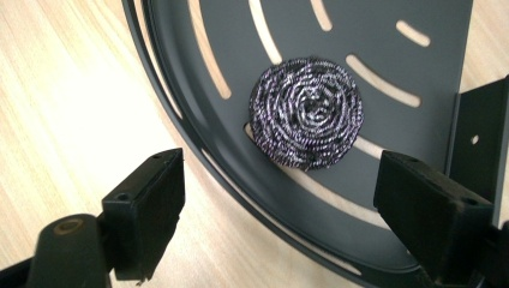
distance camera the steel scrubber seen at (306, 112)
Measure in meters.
The camera is 0.132 meters from the steel scrubber seen at (306, 112).
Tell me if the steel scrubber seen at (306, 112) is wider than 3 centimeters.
Yes.
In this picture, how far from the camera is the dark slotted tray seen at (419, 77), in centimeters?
The depth is 17.1 centimeters.
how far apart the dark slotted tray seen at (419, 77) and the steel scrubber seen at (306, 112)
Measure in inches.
Estimated: 3.7 inches.
